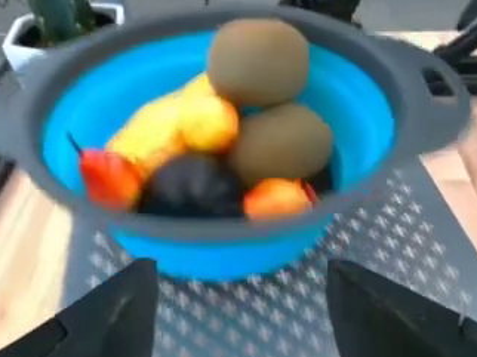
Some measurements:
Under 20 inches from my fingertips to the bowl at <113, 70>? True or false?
true
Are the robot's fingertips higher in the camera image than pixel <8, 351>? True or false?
true
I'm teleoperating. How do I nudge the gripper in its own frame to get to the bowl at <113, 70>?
left by 2.7 inches; up by 1.1 inches; forward by 9.0 inches
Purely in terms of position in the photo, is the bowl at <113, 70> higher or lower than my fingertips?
higher
